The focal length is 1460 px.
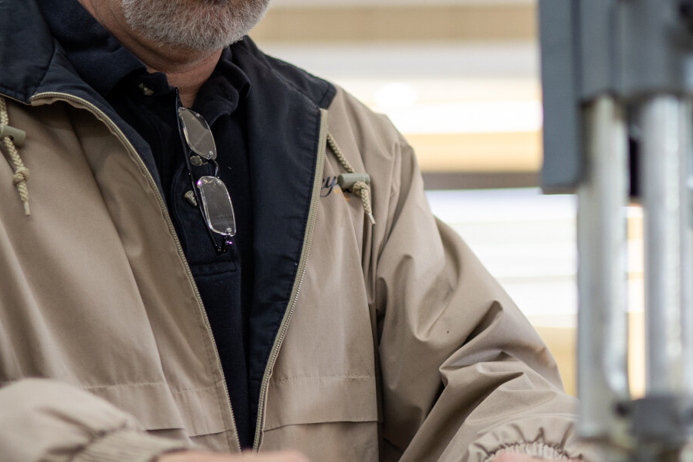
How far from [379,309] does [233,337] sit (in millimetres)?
223

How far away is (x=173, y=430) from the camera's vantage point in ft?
4.60

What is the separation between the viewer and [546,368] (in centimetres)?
161

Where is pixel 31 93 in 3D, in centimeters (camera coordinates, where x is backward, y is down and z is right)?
(-144, -13, -30)

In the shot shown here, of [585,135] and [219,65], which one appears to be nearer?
[585,135]

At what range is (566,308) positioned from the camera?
450 cm

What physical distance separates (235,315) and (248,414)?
0.10m

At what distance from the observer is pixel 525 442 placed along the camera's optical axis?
1.38 metres

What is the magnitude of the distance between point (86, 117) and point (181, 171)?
121mm

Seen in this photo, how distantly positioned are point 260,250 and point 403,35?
90.4 inches

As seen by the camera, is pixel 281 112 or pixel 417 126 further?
pixel 417 126

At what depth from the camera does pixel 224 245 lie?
1.52m

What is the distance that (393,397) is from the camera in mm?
1621

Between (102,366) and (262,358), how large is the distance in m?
0.18

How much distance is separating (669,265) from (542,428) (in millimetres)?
593

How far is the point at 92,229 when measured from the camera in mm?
1430

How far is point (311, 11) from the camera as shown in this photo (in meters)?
3.76

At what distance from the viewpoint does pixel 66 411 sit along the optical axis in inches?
40.3

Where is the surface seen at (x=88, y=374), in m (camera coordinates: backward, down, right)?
(-1.40, 0.14, -0.24)

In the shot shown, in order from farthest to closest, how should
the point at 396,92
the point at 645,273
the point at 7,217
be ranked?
the point at 396,92 → the point at 7,217 → the point at 645,273

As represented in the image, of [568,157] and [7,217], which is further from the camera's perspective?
[7,217]

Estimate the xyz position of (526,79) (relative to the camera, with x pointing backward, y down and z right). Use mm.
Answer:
(-3756, -392, 465)

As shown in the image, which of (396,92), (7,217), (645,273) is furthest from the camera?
(396,92)
